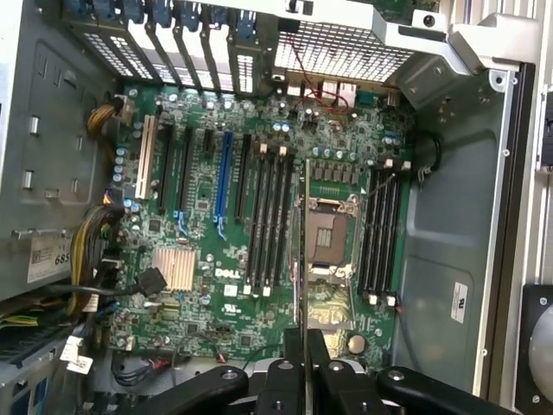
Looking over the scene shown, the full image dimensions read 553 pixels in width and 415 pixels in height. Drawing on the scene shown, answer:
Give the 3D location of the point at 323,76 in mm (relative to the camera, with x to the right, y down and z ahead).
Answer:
(48, -136, 341)

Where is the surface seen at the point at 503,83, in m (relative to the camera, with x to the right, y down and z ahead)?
(0.158, -0.089, 0.234)

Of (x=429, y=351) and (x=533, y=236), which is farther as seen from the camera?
(x=429, y=351)

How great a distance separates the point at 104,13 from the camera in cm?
24.3

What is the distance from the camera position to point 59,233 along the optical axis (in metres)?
0.283

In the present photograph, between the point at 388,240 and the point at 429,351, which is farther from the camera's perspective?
the point at 388,240

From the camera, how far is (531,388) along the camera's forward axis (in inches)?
9.10

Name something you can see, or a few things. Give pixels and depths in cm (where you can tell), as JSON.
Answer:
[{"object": "CPU socket", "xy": [328, 229], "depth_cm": 37.6}, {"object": "ram", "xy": [300, 259]}]

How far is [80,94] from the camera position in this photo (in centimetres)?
29.2

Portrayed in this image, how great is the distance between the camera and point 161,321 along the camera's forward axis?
1.189 feet

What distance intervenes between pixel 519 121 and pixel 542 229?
0.078 m

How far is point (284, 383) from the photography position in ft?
0.300

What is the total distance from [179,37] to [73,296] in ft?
0.741

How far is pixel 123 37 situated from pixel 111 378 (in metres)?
0.333

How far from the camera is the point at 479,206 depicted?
264 millimetres

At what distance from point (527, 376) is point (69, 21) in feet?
1.359

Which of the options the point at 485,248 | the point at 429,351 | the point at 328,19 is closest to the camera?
the point at 328,19

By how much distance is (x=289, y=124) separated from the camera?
373mm
